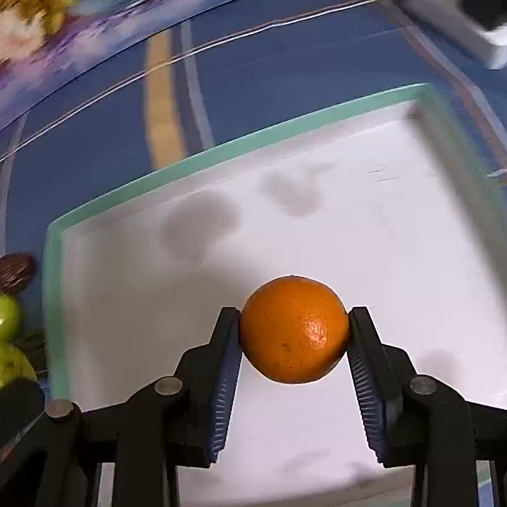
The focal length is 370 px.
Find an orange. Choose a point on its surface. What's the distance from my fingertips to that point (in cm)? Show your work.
Where the fingertips would meet: at (293, 323), depth ≈ 12.9 cm
Orange: at (293, 324), depth ≈ 10.1 cm
Forward = object depth - fingertip depth = 10.1 - 12.9 = -2.8 cm
Right of the fingertips ≈ 0.0 cm
Down from the fingertips ≈ -0.8 cm
Straight-line distance = sqrt(forward^2 + right^2 + down^2) = sqrt((-2.8)^2 + 0.0^2 + (-0.8)^2) = 2.9 cm
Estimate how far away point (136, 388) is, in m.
0.202
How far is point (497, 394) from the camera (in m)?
0.163
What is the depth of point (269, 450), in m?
0.175
